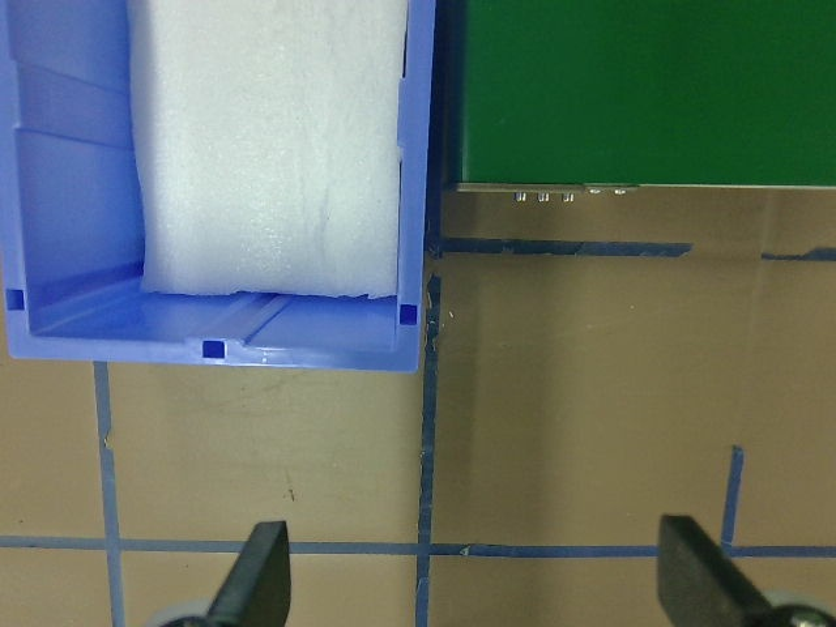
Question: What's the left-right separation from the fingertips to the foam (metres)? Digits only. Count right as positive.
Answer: -0.111

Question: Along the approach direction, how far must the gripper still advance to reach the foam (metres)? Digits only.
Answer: 0.237

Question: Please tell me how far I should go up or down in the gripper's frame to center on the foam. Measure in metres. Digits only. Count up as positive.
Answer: 0.167

